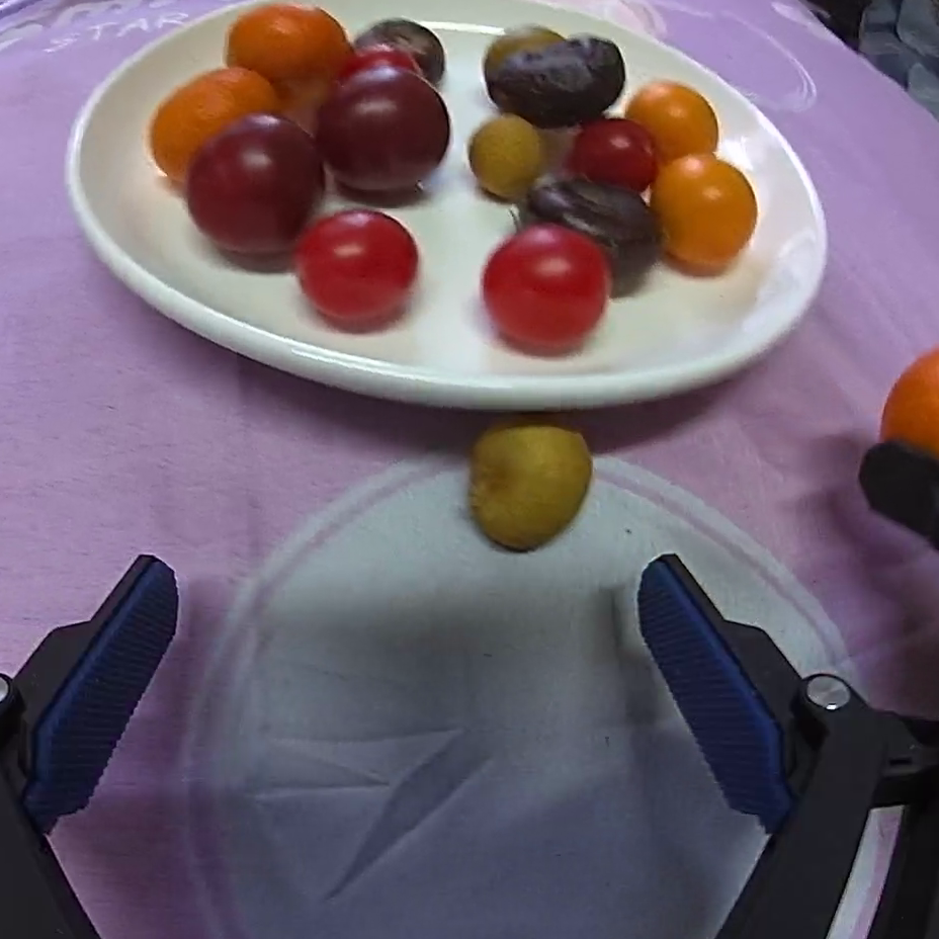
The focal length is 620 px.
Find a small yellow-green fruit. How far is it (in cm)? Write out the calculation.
Pixel: (529, 483)
Endpoints: (469, 485), (588, 489)
Size in the image = √((588 − 469)² + (489 − 485)²) = 119 px
Actual size ≈ 2.5 cm
Depth = focal length × actual size ÷ size in the image = 620 × 2.5 ÷ 119 = 13.0 cm
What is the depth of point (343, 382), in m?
0.12
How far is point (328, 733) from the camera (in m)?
0.11
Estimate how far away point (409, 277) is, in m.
0.15
